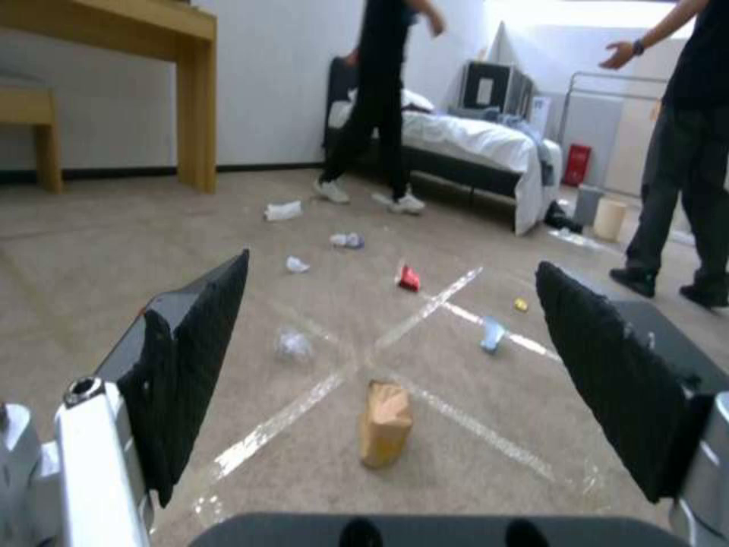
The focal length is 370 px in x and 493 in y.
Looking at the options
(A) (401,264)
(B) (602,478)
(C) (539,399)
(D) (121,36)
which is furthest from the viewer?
(D) (121,36)

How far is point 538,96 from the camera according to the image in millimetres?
6034

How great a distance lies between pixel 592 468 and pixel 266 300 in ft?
3.377

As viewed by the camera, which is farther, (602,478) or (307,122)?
(307,122)

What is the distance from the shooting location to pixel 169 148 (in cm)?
251.8

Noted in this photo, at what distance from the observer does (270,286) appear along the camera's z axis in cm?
140.6

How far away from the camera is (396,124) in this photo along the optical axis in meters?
2.576

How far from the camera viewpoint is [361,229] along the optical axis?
2247 millimetres

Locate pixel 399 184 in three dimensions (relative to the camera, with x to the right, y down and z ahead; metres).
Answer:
(0.261, -0.492, 2.779)

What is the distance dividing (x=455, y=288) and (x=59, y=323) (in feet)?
4.697

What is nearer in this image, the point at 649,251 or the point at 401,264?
the point at 401,264

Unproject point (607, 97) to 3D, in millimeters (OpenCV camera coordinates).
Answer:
(3856, -2072, 5824)

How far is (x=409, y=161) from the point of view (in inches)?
130.41

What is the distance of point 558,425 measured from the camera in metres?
0.996

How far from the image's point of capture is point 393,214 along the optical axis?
266.6cm

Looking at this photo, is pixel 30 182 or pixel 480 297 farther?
pixel 30 182

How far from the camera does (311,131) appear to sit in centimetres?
356.4

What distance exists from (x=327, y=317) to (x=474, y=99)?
572.4cm

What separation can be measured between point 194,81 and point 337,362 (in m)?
1.864

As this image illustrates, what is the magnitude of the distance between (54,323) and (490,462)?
117.7cm

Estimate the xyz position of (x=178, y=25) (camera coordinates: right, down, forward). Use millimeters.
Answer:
(-1013, -1004, 1995)

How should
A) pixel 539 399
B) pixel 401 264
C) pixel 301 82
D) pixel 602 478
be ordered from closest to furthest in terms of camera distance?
pixel 602 478
pixel 539 399
pixel 401 264
pixel 301 82

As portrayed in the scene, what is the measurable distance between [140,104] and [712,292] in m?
3.576
